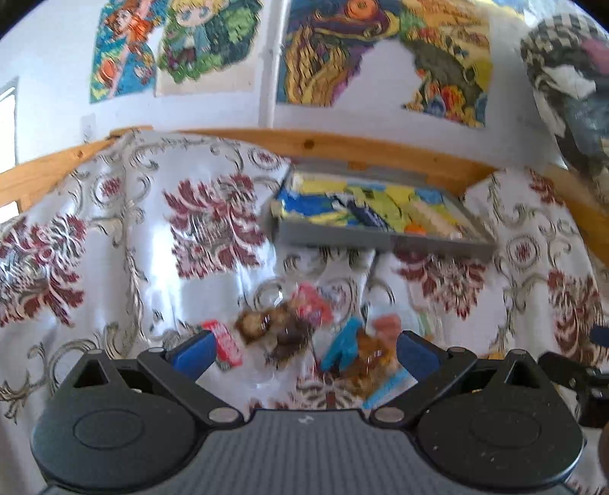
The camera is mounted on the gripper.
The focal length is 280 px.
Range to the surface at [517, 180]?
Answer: Approx. 17.4 in
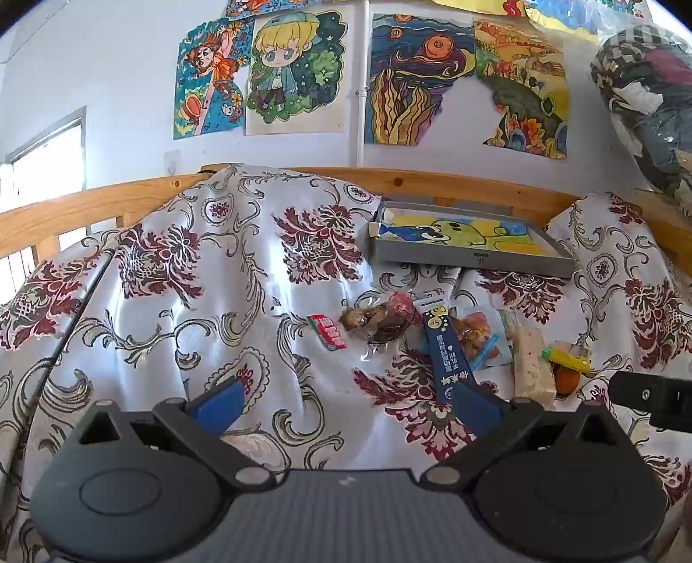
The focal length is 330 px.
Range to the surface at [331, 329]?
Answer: Approx. 15.4 in
